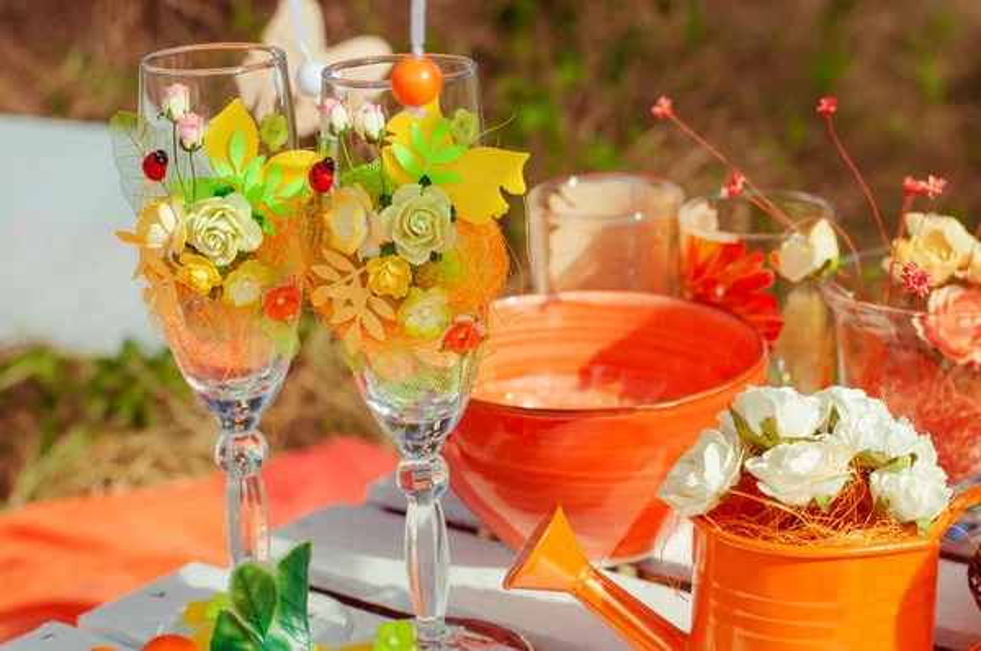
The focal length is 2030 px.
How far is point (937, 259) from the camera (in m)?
0.84
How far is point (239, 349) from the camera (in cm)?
76.2
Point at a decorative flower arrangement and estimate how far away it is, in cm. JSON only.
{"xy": [406, 237], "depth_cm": 68.9}
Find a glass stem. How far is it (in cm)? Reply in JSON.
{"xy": [244, 489], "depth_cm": 80.2}
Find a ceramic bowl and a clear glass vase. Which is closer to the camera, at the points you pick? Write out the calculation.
Ceramic bowl: pixel (595, 413), depth ≈ 80.0 cm
Clear glass vase: pixel (754, 280), depth ≈ 91.2 cm
Compare the depths: 80.0 < 91.2
Closer to the camera: ceramic bowl
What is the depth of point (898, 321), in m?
0.82
